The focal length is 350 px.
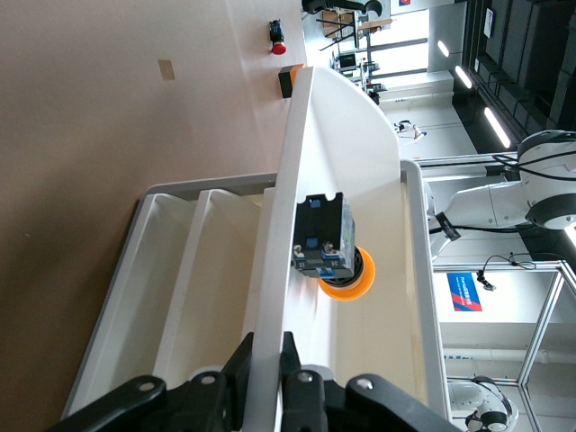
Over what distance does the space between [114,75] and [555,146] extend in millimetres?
725

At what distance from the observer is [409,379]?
10.06 inches

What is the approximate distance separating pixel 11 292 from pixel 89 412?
19.9 cm

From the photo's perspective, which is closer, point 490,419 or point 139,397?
point 139,397

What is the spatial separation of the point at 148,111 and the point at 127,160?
7.3cm

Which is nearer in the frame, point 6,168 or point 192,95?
point 6,168

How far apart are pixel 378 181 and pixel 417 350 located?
14.4 centimetres

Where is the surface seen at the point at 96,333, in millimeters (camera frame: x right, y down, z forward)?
(-172, 101, 306)

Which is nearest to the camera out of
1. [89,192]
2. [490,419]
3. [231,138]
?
[89,192]

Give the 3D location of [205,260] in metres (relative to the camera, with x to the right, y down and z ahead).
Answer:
(-0.080, 0.038, 0.328)

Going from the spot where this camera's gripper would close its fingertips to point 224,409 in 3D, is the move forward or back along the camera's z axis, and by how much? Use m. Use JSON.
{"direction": "back", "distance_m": 0.062}

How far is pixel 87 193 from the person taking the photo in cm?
31.1

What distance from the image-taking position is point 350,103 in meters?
0.26

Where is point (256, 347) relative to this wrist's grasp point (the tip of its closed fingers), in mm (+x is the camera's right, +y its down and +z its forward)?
(-4, -10, -23)

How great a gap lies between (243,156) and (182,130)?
214 millimetres

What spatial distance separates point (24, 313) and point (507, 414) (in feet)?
5.52

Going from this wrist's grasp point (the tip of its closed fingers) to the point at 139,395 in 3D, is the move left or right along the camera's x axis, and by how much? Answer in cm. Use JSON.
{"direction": "left", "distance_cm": 3.6}

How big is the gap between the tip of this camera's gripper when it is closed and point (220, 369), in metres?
0.04

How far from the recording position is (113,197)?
0.34 meters

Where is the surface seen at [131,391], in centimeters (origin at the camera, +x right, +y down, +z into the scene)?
(-5.0, 5.5, 11.0)

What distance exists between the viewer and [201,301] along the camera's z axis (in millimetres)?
317

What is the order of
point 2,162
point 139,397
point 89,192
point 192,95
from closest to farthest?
point 139,397 → point 2,162 → point 89,192 → point 192,95

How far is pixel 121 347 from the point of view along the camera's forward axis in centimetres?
30.9

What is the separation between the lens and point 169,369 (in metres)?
0.27

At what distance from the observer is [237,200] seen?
0.35 m

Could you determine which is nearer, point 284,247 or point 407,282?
point 284,247

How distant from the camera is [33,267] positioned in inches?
10.17
